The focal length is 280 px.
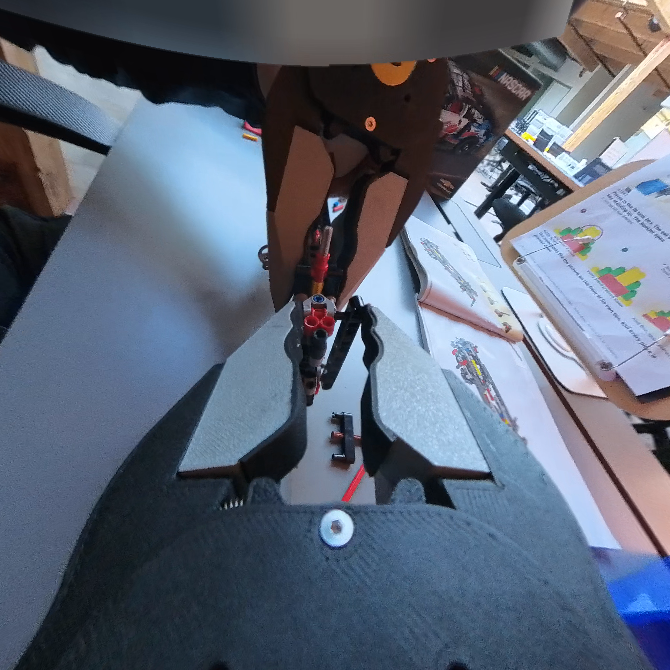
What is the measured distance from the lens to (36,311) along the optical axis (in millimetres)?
177

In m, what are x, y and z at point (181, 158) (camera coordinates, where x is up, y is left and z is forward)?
(0.212, 0.183, 0.336)

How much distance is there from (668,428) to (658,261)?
1.81 meters

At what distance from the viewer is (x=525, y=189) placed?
7.635 ft

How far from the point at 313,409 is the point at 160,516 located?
172 mm

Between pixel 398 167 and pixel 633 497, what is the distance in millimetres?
484

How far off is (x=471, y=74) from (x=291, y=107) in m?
0.73

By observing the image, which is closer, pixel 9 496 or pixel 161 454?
pixel 161 454

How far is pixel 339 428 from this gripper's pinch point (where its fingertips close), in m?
0.11

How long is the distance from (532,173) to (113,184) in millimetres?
2445

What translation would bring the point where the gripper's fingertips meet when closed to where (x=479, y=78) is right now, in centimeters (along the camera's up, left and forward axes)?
(54.0, -31.2, 45.5)

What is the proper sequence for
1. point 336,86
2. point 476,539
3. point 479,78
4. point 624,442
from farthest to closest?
point 479,78 > point 624,442 > point 336,86 > point 476,539

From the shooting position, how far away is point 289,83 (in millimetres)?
125

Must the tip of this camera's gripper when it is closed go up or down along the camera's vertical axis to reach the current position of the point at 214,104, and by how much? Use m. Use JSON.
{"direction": "up", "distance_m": 0.186}

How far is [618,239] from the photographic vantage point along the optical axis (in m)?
0.40

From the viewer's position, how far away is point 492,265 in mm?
611

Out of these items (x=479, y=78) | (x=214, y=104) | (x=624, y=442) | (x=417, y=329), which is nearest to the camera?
(x=214, y=104)

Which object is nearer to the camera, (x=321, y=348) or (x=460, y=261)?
(x=321, y=348)

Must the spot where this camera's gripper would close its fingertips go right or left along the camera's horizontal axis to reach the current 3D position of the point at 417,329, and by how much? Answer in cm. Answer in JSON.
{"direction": "right", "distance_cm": 10.4}

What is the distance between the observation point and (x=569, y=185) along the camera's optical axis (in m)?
1.62

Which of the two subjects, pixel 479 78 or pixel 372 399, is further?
pixel 479 78

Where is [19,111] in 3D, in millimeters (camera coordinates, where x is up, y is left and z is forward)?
(222, 313, 279)

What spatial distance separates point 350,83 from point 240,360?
0.442ft

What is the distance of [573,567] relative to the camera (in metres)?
0.05

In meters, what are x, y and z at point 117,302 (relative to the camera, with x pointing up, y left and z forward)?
(0.023, 0.157, 0.203)

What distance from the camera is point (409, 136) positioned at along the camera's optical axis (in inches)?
5.85

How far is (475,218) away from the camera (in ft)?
2.50
